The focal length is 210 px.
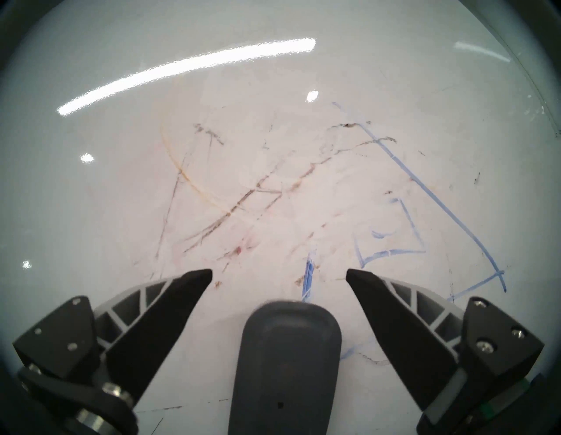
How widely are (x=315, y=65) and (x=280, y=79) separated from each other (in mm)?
41

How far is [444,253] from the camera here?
162 mm

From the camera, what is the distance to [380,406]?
0.128 meters

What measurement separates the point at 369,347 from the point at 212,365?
0.350 feet

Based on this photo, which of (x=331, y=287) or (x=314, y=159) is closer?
(x=331, y=287)

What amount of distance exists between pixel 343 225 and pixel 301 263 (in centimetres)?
4.3

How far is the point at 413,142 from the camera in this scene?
182 millimetres

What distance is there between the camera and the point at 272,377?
0.349ft

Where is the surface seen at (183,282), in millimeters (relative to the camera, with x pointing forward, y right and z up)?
(88, -40, -28)

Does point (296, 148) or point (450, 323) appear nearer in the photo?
point (450, 323)

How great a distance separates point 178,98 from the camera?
0.536 ft

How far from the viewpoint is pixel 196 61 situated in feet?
0.570

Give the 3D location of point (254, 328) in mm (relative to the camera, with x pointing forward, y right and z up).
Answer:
(115, -13, -63)

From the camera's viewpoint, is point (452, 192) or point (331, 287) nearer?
point (331, 287)

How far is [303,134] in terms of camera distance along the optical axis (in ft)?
0.556

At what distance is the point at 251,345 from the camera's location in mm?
112

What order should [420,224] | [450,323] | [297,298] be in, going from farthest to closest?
[420,224]
[297,298]
[450,323]

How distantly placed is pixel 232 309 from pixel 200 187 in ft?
0.283

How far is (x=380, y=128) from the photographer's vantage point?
181 millimetres

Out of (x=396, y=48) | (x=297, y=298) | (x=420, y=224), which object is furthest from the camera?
(x=396, y=48)

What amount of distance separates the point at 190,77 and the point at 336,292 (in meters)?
0.209

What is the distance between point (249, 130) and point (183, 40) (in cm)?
12.6

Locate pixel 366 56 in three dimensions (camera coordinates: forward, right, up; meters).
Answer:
(0.201, 0.093, 0.168)
